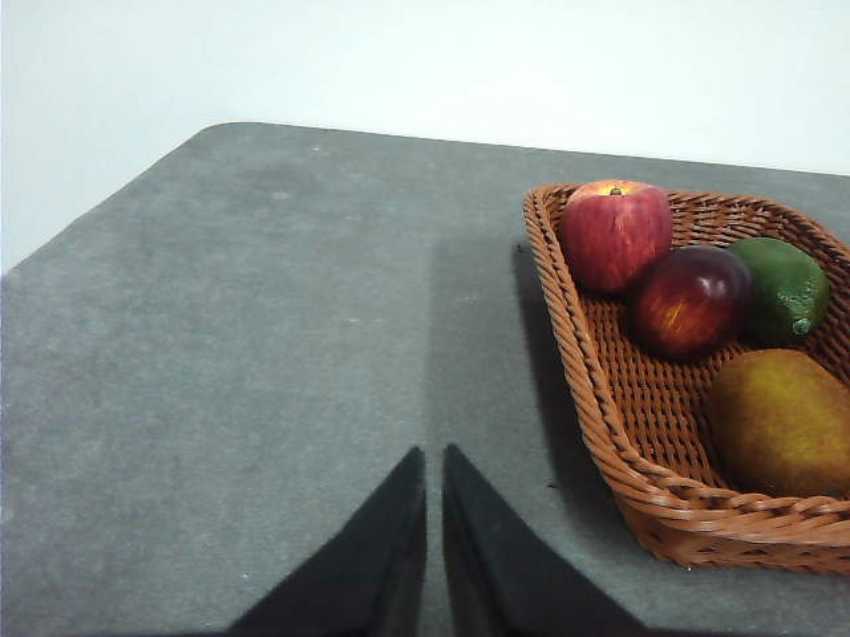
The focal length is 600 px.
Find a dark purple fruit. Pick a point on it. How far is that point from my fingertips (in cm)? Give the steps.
Where the fingertips would meet: pixel (439, 463), depth ≈ 12.3 cm
Dark purple fruit: pixel (691, 300), depth ≈ 31.8 cm
Ahead = object depth - fingertip depth = 31.8 - 12.3 = 19.5 cm
Right of the fingertips ≈ 13.3 cm
Down from the fingertips ≈ -3.9 cm
Distance = √(ahead² + right² + down²) = √(19.5² + 13.3² + (-3.9)²) = 23.9 cm
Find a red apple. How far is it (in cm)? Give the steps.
Pixel: (614, 235)
Opposite edges: (600, 180), (633, 280)
Size in pixels = √((633 - 600)² + (280 - 180)²) = 105 px
True size ≈ 6.9 cm
Distance = focal length × true size / size in pixels = 600 × 6.9 / 105 = 39.4 cm
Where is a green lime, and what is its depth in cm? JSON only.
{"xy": [782, 287], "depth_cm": 33.8}
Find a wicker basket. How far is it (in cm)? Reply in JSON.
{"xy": [624, 439], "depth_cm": 21.1}
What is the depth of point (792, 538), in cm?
19.2
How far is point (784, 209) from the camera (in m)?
0.42
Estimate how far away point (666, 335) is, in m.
0.33
